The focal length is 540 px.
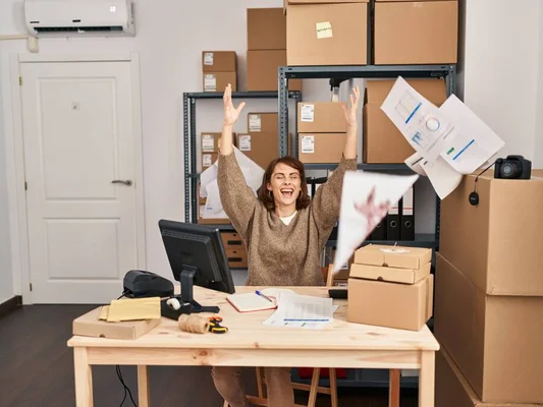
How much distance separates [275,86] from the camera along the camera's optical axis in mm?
4023

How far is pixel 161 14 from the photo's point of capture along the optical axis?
14.5ft

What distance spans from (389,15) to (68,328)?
3.09 metres

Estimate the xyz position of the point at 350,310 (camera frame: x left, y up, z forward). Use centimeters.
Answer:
(-25, -34, 170)

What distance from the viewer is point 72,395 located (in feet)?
9.46

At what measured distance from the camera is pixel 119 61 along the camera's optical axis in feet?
14.7

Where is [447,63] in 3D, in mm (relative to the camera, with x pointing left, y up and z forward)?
(-887, 705, 2719)

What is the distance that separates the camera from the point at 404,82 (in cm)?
217

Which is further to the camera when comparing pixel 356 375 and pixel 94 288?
pixel 94 288

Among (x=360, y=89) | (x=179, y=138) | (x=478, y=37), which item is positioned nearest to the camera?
(x=478, y=37)

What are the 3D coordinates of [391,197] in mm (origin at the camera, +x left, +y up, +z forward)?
(-650, 30, 2927)

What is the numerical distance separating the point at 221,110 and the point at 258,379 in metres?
2.52

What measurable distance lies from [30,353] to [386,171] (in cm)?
252

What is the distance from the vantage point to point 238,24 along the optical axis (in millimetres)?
4372

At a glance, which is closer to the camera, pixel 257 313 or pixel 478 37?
pixel 257 313

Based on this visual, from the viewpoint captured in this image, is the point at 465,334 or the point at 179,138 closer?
the point at 465,334

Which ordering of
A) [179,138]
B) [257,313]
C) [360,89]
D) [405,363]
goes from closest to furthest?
[405,363] → [257,313] → [360,89] → [179,138]

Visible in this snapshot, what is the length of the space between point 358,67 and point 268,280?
1.18 meters

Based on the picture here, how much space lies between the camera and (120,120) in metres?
4.55

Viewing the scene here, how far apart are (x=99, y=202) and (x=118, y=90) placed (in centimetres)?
96

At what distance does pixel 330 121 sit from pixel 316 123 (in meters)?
0.07

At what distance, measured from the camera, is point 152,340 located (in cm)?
157

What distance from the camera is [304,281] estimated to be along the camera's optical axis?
7.99 ft
